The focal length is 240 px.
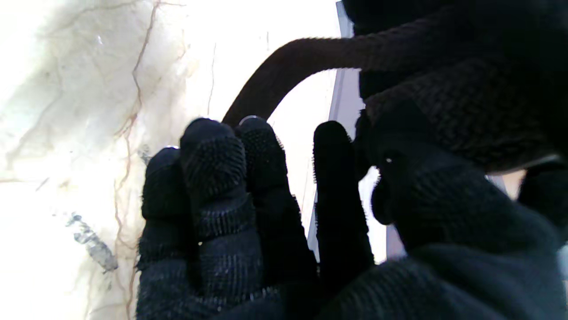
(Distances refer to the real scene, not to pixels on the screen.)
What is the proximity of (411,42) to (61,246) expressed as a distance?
7.12 inches

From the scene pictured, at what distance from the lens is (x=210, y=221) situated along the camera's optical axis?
73 mm

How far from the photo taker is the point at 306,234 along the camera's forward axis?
0.455 metres

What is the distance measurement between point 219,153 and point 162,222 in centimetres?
3.5

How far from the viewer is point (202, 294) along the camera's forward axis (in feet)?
0.235

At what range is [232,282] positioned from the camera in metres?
0.070

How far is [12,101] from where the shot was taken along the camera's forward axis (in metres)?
0.101

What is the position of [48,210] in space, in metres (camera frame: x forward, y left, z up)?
(0.111, 0.110, -0.024)

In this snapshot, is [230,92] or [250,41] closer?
[230,92]

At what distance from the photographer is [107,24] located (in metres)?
0.138

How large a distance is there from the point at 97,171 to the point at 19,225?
3.8 centimetres

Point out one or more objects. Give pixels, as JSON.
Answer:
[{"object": "belt", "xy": [288, 62]}]

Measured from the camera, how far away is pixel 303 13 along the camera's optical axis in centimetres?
47.5

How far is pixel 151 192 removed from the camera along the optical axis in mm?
84

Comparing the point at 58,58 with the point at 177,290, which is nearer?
the point at 177,290

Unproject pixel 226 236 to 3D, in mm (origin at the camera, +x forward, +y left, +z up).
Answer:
(75, 18, -24)

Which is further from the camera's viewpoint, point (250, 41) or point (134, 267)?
point (250, 41)

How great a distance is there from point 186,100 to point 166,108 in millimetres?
21
